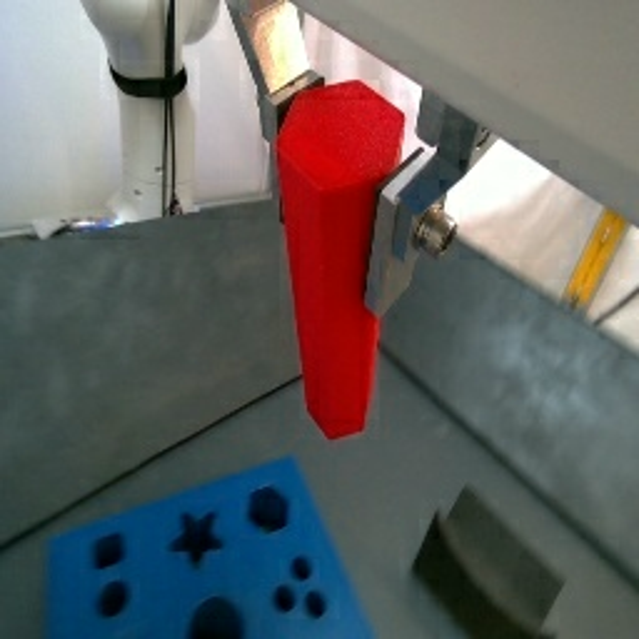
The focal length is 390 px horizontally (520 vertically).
In this image, the depth of the spot at (56, 136) is roughly 76 centimetres.
The distance from the camera to the spot at (612, 260) is 62 centimetres.
Relative to the camera, the spot at (88, 48) sits at a depth of 74 centimetres.
Seen from the camera, the spot at (118, 413) lies at a depth of 43 centimetres.
Seen from the camera, the spot at (395, 93) lies further off than the spot at (390, 280) by about 72 centimetres.
The depth of the spot at (570, 245) is 65 centimetres.
The straight-line distance between the spot at (612, 260) and the spot at (88, 48) is 98 centimetres.
The segment joining the spot at (56, 136) and the spot at (570, 245) has a length of 96 centimetres.
